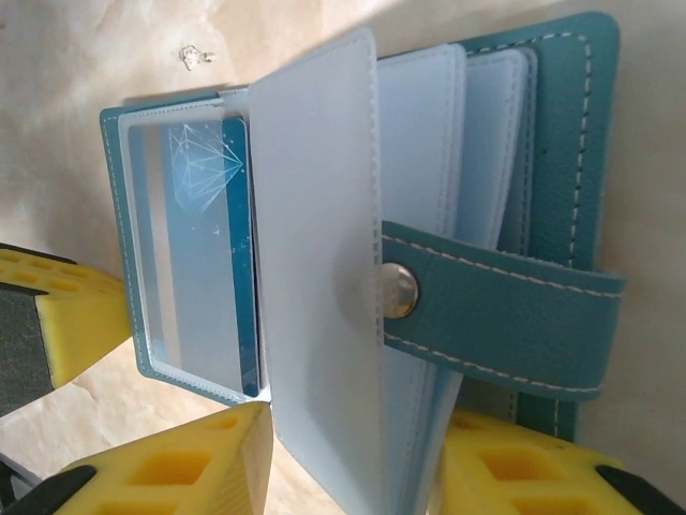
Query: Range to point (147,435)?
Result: 19.7 centimetres
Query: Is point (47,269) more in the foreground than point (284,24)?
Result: No
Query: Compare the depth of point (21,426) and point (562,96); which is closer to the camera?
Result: Point (562,96)
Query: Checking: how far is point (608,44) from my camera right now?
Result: 6.1 centimetres
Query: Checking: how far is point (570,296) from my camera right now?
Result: 6.1 centimetres
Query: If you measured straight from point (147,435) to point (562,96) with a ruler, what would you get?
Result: 21.1 centimetres
